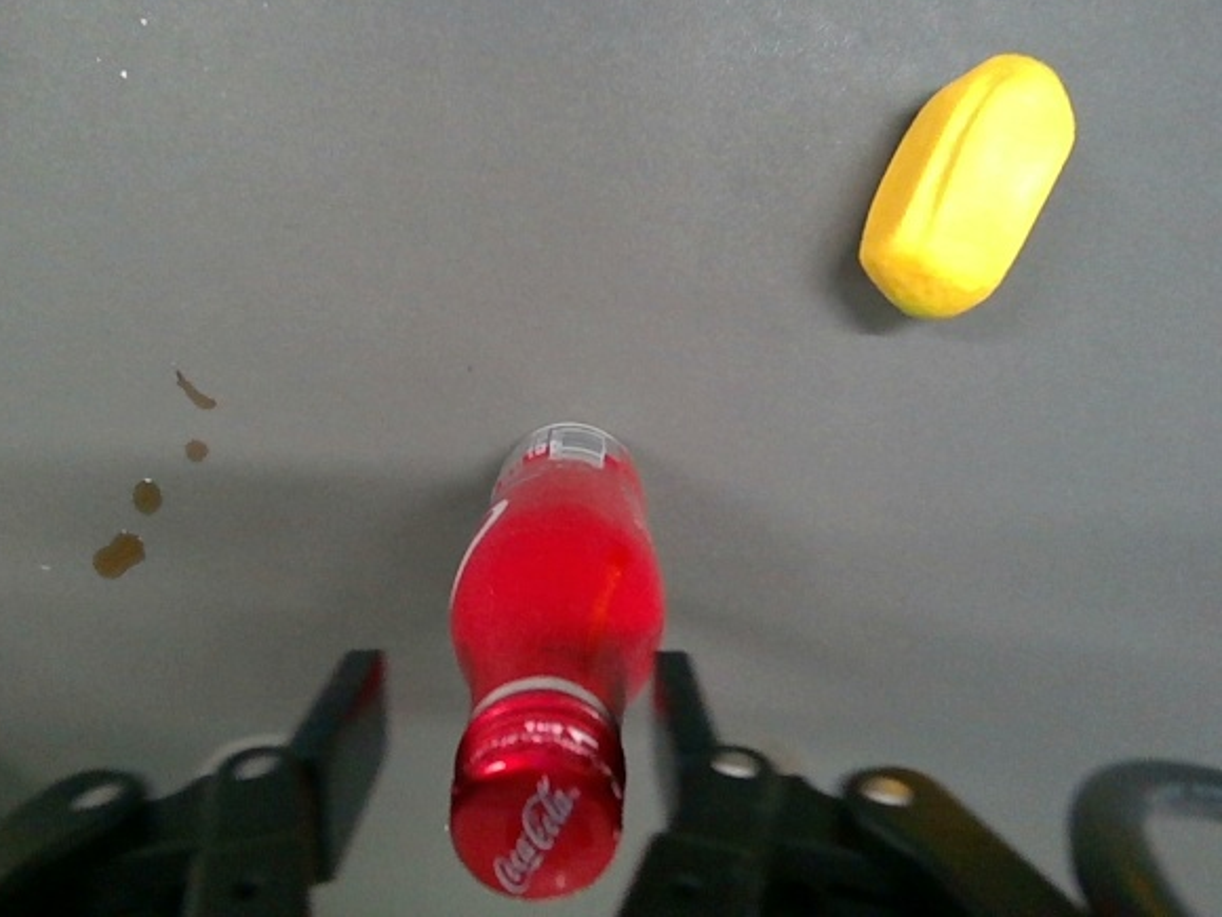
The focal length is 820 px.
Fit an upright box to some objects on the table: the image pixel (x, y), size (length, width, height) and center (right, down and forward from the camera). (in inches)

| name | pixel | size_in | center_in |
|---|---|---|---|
| yellow plastic corn | [972, 176] | [3.1, 1.5, 1.8] | [4.3, -3.4, 10.4] |

